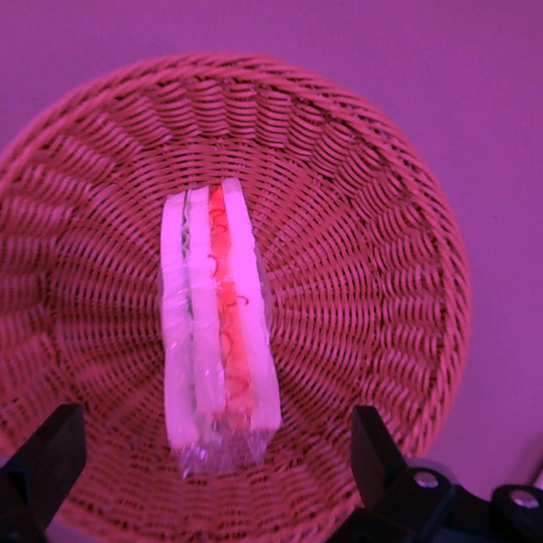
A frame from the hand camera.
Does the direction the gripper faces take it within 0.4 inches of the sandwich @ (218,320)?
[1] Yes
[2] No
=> 2
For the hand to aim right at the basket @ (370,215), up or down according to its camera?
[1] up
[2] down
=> 1
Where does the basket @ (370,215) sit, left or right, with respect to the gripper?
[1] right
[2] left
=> 1
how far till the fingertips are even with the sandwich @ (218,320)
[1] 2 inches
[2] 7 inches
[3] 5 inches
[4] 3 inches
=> 1
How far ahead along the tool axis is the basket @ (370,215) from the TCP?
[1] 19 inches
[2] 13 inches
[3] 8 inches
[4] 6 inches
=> 4
